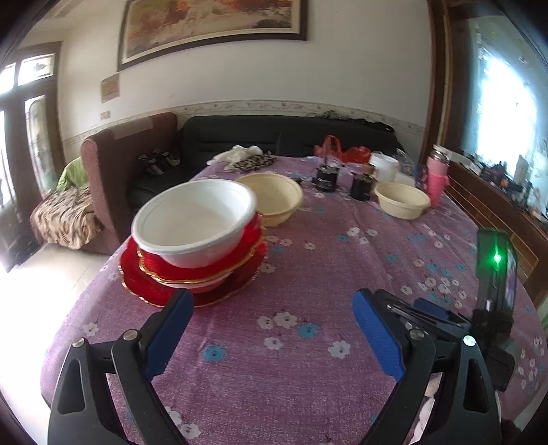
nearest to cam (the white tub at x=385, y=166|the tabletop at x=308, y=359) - the tabletop
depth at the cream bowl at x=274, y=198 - 44.5 centimetres
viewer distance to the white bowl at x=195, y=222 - 28.7 centimetres
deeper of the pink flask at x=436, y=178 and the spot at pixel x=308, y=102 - the spot at pixel x=308, y=102
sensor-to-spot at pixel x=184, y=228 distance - 28.0 centimetres
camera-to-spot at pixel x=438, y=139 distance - 121.6 centimetres
